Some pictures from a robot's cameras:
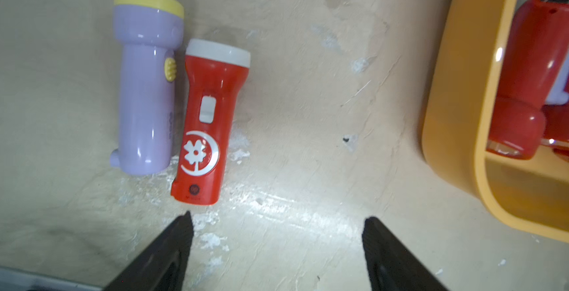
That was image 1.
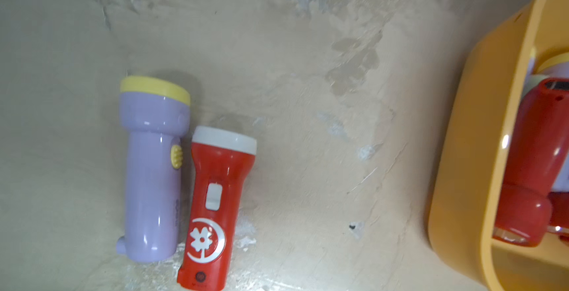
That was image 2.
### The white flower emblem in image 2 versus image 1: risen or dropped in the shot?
dropped

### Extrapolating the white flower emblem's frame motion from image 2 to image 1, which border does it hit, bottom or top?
top

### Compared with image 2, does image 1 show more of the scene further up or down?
down

